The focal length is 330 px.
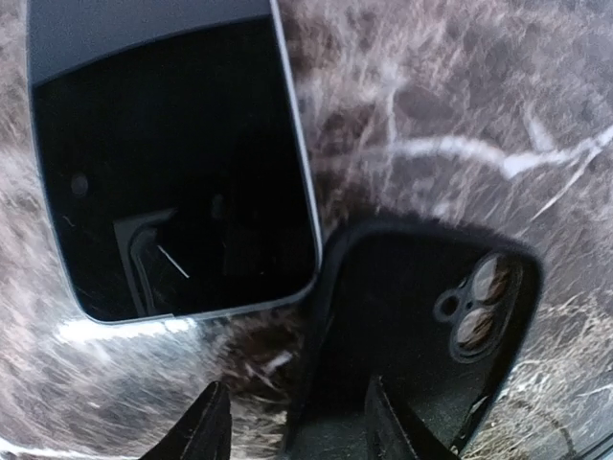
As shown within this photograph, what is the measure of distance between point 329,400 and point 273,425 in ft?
0.076

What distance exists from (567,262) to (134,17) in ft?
0.540

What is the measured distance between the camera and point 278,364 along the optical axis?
0.097m

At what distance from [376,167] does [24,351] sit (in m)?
0.142

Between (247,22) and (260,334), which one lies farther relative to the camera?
(260,334)

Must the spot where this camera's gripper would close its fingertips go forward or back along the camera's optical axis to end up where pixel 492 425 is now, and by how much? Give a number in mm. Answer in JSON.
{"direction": "forward", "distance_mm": 21}

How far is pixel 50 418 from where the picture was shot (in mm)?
99

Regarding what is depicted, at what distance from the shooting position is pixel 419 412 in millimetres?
104

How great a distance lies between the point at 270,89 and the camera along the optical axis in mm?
75

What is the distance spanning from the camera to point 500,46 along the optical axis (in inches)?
3.07

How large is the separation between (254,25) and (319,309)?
0.255 ft

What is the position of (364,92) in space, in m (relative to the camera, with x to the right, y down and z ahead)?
(0.017, -0.036, 0.080)

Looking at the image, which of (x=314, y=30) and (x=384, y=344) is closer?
(x=314, y=30)

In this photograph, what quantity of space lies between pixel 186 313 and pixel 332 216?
1.90 inches

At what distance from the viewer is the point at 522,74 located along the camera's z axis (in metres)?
0.080

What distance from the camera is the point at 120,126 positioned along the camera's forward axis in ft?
0.238

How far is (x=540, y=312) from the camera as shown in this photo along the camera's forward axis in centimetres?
10.1

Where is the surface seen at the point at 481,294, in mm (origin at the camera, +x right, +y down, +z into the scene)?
(61, 21, 96)

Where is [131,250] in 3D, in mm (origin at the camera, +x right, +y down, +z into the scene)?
(-44, 5, 80)

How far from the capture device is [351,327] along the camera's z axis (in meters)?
0.093

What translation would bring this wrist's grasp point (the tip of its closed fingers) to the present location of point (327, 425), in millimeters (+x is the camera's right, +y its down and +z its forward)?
(10, 18, 9)

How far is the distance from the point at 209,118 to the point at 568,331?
6.35 inches

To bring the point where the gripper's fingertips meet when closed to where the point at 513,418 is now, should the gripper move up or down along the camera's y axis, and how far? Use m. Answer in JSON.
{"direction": "down", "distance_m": 0.038}

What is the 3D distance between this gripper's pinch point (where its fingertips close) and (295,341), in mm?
19
